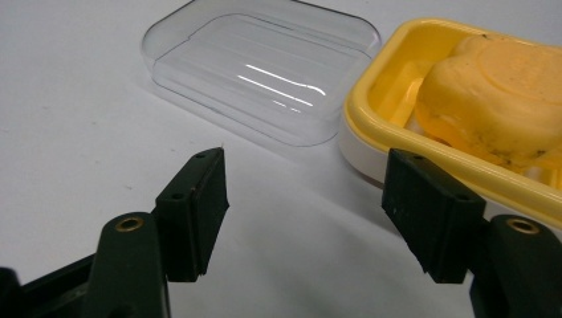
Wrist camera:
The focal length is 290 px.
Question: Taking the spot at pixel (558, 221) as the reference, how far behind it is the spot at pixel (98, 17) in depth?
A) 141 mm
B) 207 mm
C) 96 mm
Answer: A

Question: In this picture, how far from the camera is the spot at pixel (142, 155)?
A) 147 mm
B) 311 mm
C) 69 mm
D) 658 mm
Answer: A

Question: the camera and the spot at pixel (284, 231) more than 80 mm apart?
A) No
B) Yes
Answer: B

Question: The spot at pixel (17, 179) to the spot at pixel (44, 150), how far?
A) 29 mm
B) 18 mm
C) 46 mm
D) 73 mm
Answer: B

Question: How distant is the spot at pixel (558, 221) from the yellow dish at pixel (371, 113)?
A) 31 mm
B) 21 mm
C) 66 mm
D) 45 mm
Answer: C

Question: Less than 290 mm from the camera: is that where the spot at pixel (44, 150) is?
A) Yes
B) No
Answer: A

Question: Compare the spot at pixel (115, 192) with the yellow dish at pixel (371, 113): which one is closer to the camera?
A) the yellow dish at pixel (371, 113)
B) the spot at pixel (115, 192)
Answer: A

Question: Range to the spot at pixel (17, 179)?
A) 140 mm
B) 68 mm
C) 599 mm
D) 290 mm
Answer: A

